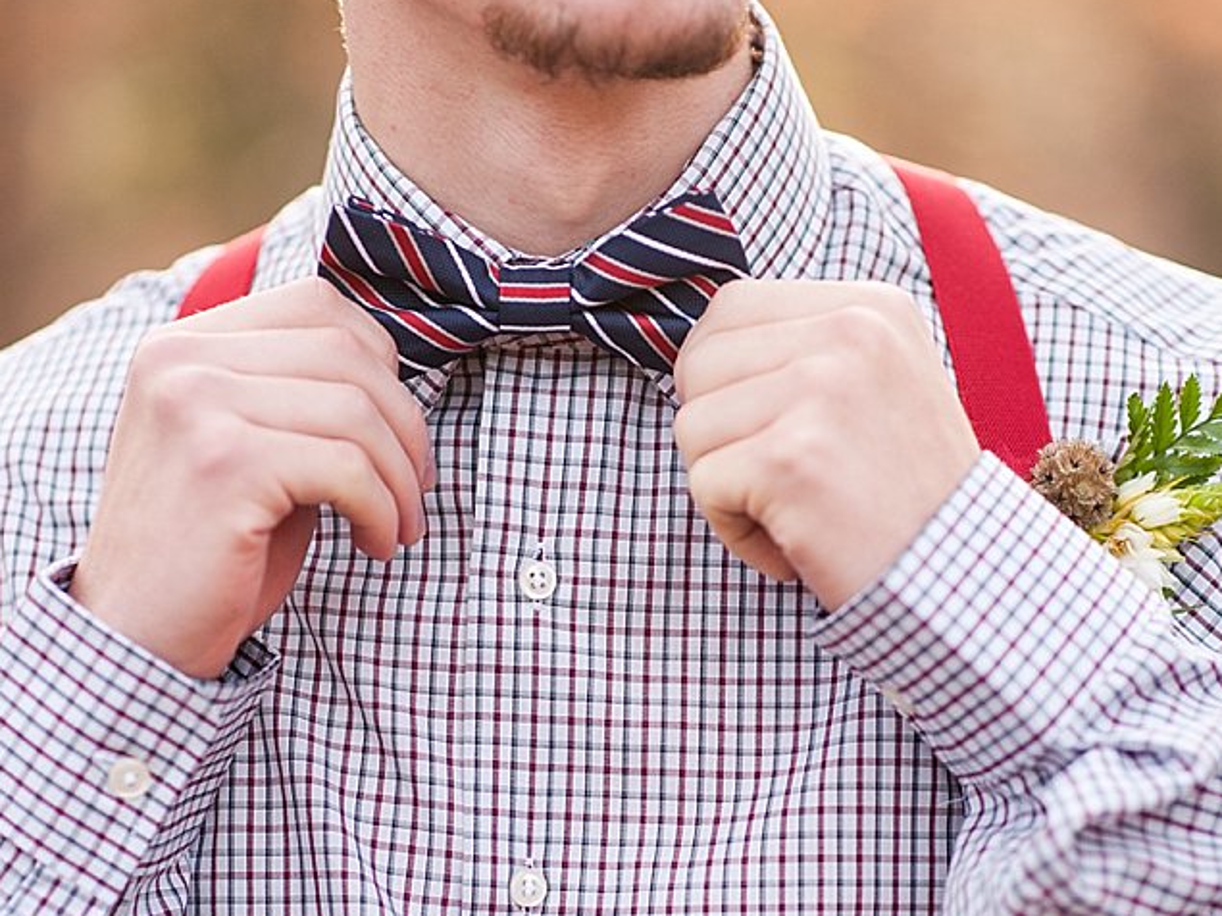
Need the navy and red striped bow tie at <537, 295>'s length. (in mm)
117 mm

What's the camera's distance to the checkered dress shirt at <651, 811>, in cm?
84.7 cm

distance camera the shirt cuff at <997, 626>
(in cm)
76.9 cm

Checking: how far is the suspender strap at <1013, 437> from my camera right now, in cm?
84.2 cm

